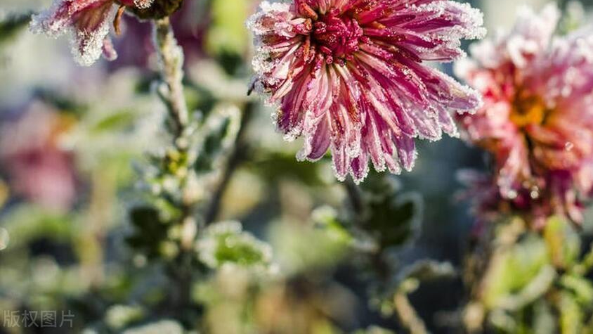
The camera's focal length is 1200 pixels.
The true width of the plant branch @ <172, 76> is 4 mm.
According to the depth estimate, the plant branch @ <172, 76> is 243 mm from the camera.
